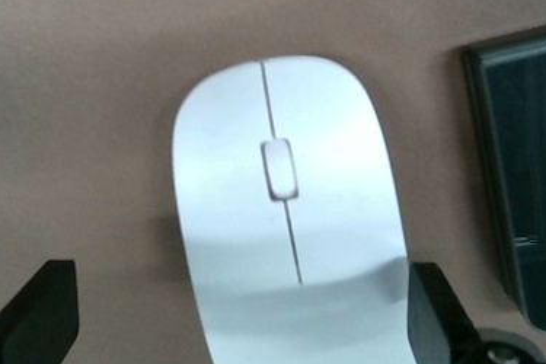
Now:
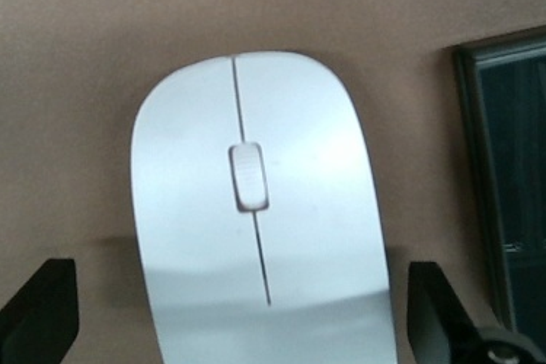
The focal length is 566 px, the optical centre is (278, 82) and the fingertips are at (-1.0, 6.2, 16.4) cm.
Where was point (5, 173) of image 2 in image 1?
[56, 172]
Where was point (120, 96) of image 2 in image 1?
[159, 100]
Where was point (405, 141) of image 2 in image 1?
[419, 135]
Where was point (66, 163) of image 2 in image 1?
[112, 161]
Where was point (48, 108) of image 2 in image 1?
[95, 112]
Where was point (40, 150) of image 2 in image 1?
[88, 150]
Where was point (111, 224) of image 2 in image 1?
[155, 215]
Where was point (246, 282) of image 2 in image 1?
[279, 263]
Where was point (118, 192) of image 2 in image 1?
[161, 187]
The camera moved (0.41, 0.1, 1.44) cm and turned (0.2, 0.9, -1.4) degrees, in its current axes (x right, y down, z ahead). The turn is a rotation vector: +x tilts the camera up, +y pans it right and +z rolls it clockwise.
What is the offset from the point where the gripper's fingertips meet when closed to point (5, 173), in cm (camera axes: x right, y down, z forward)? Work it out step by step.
Match in image 1: (56, 172)
Lens distortion: small
Corrected for the turn = (56, 172) rotated by (-0.2, -0.9, 1.4) degrees = (43, 169)
Shift in x = 43 - 5 = 38 px
Pixels from centre = 43 - 278 = -235 px
Depth = (focal length × move right - pixels from centre × move ahead) / shift = (566 × 0.41 - (-235) × 1.44) / 38 = (232.06 - (-338.4)) / 38 = 570.46 / 38 = 15.0 cm
Right of the camera = (x - centre x) × depth / focal length = (5 - 278) × 15.0 / 566 = -7.2 cm
Down from the camera = (y - centre y) × depth / focal length = (173 - 82) × 15.0 / 566 = 2.4 cm
Offset = (right, down, depth) - fingertips = (-7.2, 2.4, 15.0) - (-1.0, 6.2, 16.4) = (-6.2, -3.8, -1.4) cm
Between the fingers? no
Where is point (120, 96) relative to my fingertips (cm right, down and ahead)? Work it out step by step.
Match in image 1: (159, 100)
Lens distortion: small
Corrected for the turn = (159, 100) rotated by (-0.2, -0.9, 1.4) degrees = (149, 99)
Shift in x = 149 - 120 = 29 px
Pixels from centre = 149 - 278 = -129 px
Depth = (focal length × move right - pixels from centre × move ahead) / shift = (566 × 0.41 - (-129) × 1.44) / 29 = (232.06 - (-185.76)) / 29 = 417.82 / 29 = 14.4 cm
Right of the camera = (x - centre x) × depth / focal length = (120 - 278) × 14.4 / 566 = -4.0 cm
Down from the camera = (y - centre y) × depth / focal length = (96 - 82) × 14.4 / 566 = 0.4 cm
Offset = (right, down, depth) - fingertips = (-4.0, 0.4, 14.4) - (-1.0, 6.2, 16.4) = (-3.0, -5.8, -2.0) cm
Between the fingers? no
